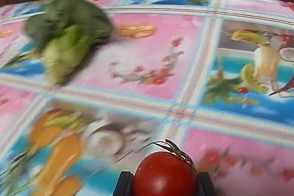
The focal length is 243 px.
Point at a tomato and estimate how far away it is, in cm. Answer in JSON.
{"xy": [163, 190], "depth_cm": 10.1}
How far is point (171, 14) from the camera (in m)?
0.273
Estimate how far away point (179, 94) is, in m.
0.206
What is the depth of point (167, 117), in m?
0.190
